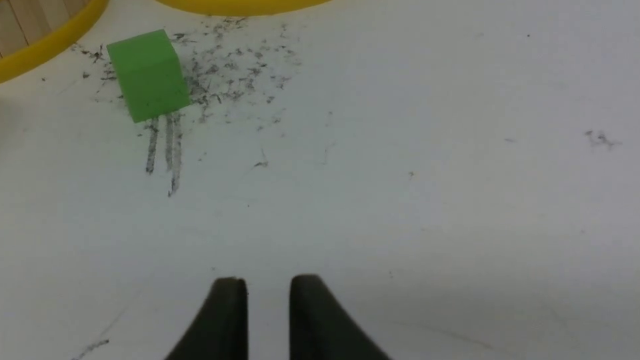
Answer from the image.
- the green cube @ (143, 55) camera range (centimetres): 33.9
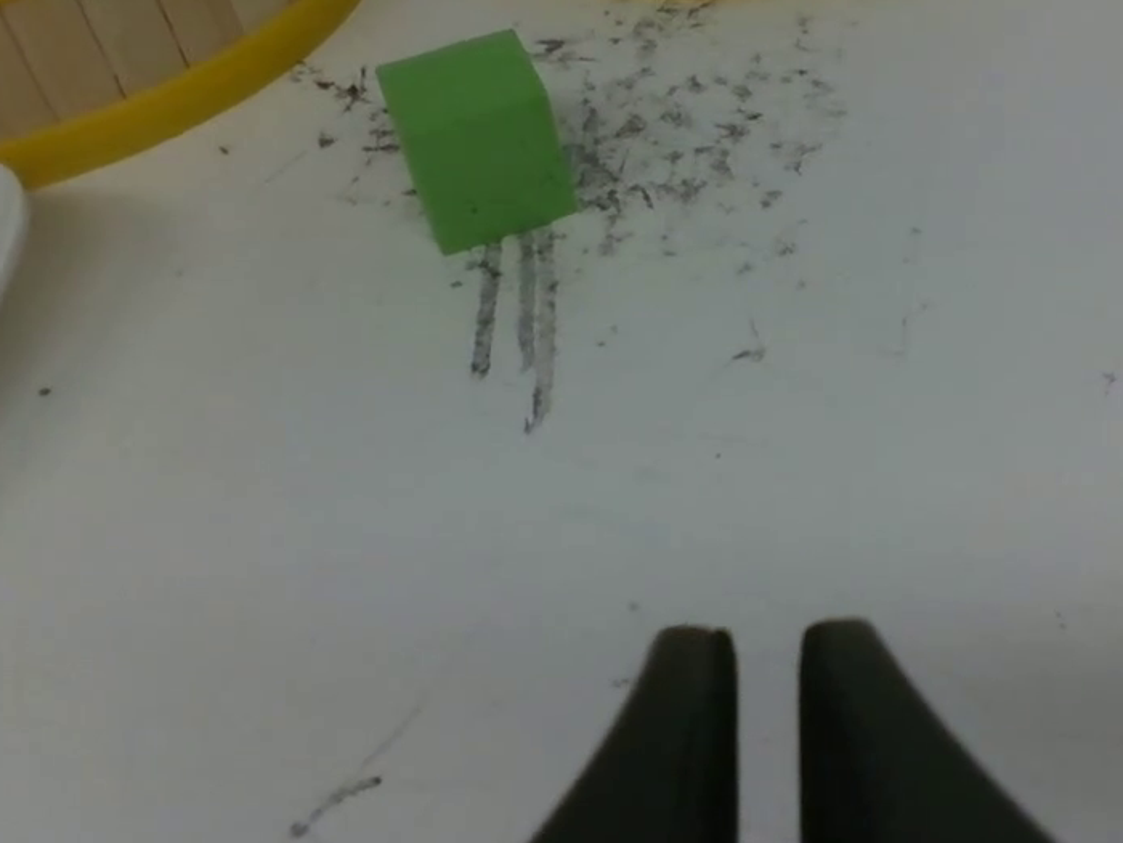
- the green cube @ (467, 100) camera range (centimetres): 33.7
